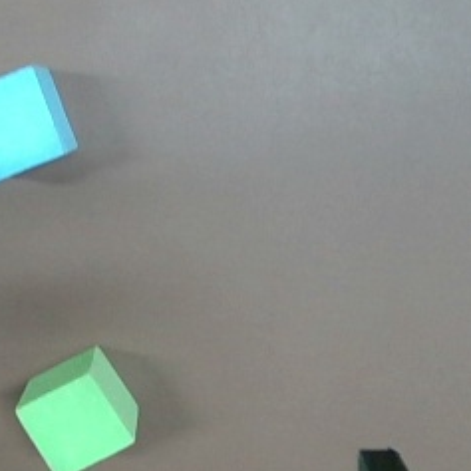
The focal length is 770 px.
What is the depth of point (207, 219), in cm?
56.4
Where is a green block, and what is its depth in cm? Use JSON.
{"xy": [76, 408], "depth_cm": 51.9}
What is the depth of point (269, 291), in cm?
57.1
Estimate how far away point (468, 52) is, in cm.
54.9
